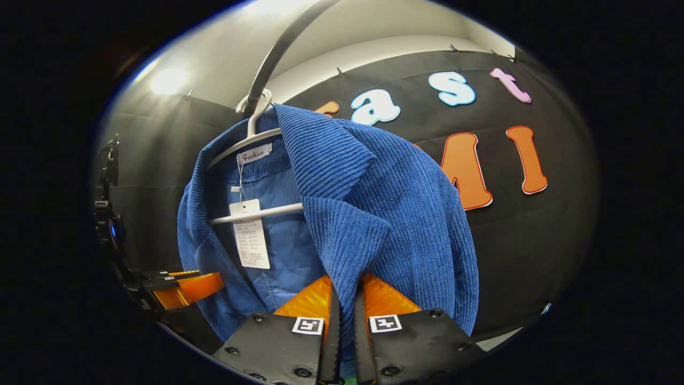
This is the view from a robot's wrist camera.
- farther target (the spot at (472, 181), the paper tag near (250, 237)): The spot at (472, 181)
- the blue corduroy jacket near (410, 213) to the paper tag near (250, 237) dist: 7.6 in
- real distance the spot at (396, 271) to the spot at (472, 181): 23.1 in
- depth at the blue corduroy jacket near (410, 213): 5.5 in
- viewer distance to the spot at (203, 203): 6.9 in
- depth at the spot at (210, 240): 7.1 in
